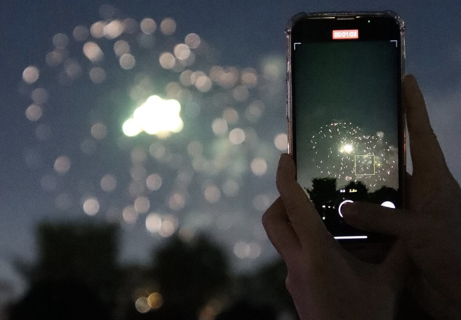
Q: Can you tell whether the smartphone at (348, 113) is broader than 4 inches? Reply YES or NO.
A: NO
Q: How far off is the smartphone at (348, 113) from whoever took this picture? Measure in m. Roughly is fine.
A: 0.47
